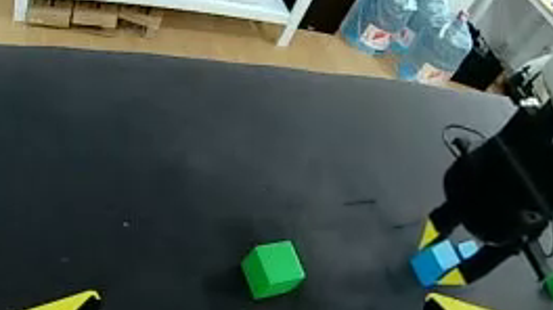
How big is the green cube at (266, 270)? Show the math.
Physical span ≈ 4.0 cm
Endpoints: (245, 278), (299, 260)
Span in the image = √((299 - 245)² + (278 - 260)²) = 57 px
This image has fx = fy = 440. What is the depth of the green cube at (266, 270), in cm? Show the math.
Distance = focal length × physical span / span in the image = 440 × 4.0 / 57 = 30.9 cm
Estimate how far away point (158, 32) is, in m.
1.66
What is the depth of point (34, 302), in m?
0.24
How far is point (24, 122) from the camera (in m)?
0.32
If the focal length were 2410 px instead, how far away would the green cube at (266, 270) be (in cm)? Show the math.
Distance = focal length × physical span / span in the image = 2410 × 4.0 / 57 = 169.1 cm
